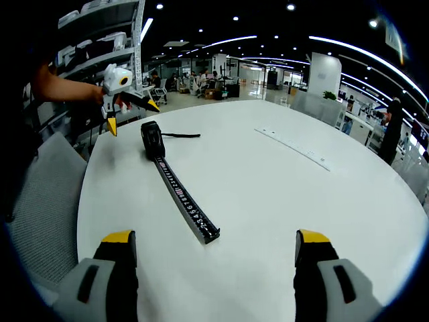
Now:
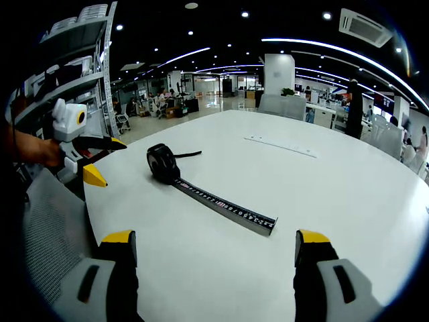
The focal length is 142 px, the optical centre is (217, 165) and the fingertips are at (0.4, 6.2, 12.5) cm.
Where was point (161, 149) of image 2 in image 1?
[150, 126]
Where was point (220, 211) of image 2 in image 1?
[175, 199]
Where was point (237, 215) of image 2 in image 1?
[185, 208]
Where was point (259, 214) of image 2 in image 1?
[207, 216]
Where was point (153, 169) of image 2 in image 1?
[144, 144]
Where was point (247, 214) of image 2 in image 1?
[195, 211]
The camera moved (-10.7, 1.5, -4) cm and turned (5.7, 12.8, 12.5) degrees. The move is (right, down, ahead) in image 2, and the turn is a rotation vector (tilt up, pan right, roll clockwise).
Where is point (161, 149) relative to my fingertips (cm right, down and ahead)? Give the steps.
In image 1: (150, 126)
Lens distortion: too large to triangulate
Depth ≈ 29.9 cm
Right of the camera ≈ -12.5 cm
Down from the camera ≈ -3.6 cm
From the fingertips = (right, down, depth) - fingertips = (-12.5, -3.6, 29.9) - (0.4, 6.2, 12.5) = (-12.9, -9.8, 17.4) cm
Would the fingertips close on that exact spot? no
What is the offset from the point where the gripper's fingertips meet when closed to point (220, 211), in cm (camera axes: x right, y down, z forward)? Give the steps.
In image 1: (175, 199)
Lens distortion: small
Corrected for the turn = (175, 199) rotated by (-5.7, -12.8, -12.5) degrees = (147, 232)
Parallax in x = 147 - 220 = -73 px
Pixels from centre = 147 - 217 = -70 px
Depth = (focal length × move right - pixels from centre × move ahead) / parallax = (142 × (-10.7) - (-70) × (-4)) / (-73) = (-1519.4 - 280) / (-73) = -1799.4 / (-73) = 24.6 cm
Right of the camera ≈ 0.7 cm
Down from the camera ≈ 8.2 cm
From the fingertips = (right, down, depth) - fingertips = (0.7, 8.2, 24.6) - (0.4, 6.2, 12.5) = (0.3, 2.0, 12.1) cm
Would the fingertips close on that exact spot? no
